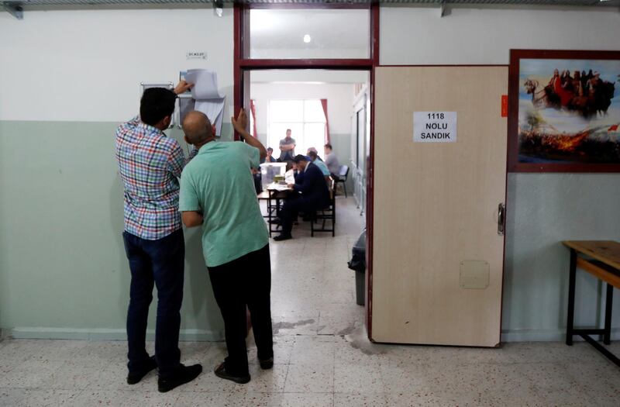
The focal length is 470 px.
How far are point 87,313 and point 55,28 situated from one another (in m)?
1.93

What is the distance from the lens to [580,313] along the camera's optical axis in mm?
3242

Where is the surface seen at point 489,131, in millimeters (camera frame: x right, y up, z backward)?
(1124, 452, -2973)

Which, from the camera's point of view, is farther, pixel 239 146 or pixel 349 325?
pixel 349 325

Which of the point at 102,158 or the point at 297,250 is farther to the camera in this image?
the point at 297,250

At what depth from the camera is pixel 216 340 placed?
129 inches

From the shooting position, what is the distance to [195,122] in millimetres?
2484

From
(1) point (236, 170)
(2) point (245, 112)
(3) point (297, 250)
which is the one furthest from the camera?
(3) point (297, 250)

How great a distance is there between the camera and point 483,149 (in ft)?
9.80

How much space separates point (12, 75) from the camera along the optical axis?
10.3ft

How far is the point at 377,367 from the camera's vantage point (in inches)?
113

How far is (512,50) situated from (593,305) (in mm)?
1803

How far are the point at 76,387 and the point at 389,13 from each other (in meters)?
2.92

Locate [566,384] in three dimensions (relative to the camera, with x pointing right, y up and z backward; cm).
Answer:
(145, -102, -268)

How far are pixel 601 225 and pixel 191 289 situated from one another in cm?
280

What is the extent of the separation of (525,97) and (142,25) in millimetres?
2539

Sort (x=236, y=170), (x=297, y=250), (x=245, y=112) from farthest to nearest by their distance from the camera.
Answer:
(x=297, y=250) → (x=245, y=112) → (x=236, y=170)

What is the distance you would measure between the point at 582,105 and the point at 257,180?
11.7 ft

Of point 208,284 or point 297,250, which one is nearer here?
point 208,284

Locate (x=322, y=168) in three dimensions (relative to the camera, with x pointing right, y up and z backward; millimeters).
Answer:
(195, 565, -7691)

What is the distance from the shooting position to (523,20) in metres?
3.04

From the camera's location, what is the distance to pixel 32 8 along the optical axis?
3.11m

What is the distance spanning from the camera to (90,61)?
314cm
